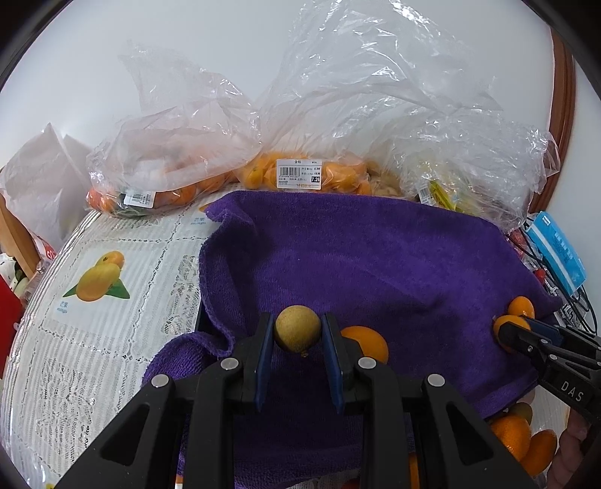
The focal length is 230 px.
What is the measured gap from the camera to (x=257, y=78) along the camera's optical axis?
10.42 inches

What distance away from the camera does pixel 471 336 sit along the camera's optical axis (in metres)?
0.14

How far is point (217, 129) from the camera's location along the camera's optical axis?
154 mm

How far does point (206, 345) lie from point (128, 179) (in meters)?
0.21

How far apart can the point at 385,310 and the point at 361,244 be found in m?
0.07

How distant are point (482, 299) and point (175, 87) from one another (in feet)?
1.12

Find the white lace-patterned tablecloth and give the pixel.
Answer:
[112,339]

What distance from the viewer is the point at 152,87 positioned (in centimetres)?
12.6

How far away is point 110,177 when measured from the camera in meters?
0.18

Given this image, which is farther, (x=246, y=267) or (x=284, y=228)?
(x=284, y=228)

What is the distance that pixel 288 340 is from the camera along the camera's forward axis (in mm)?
106

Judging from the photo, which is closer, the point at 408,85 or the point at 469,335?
the point at 408,85

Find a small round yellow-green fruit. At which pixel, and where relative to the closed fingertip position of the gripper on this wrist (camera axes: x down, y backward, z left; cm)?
(298, 328), offset (-0.3, 2.4, -0.1)

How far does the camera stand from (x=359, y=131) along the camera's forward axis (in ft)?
0.71

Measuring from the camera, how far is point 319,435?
0.10 meters

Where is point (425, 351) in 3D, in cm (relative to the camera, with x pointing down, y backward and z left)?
(6.5, -13.7, -9.1)

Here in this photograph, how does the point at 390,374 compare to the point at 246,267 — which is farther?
the point at 246,267

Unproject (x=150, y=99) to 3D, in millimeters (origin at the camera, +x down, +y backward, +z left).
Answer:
(-142, -134, 129)

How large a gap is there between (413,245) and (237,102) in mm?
211
